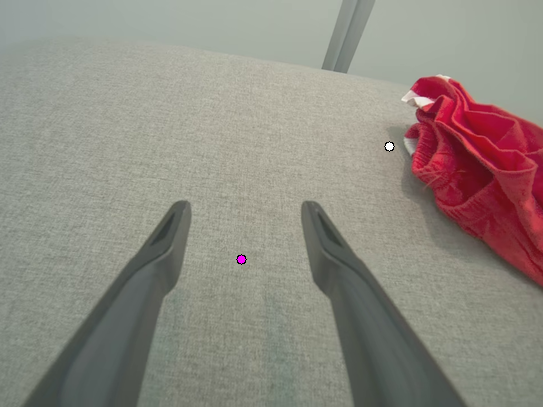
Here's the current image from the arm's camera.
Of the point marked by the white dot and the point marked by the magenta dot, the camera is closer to the point marked by the magenta dot.
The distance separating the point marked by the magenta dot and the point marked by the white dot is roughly 17.8 cm.
